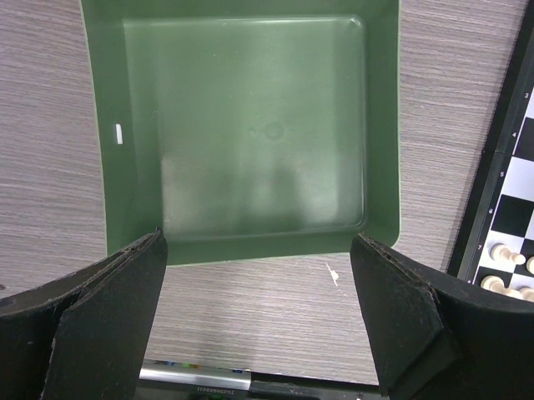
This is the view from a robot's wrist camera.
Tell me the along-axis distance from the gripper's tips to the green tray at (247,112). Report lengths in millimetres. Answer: about 143 mm
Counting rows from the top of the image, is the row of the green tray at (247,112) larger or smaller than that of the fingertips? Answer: smaller
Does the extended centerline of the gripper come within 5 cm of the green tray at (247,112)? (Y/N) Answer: Y
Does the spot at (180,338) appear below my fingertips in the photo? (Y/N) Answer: Y
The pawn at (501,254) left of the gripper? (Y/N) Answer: N
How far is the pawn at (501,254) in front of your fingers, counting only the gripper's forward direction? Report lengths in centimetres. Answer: about 6 cm
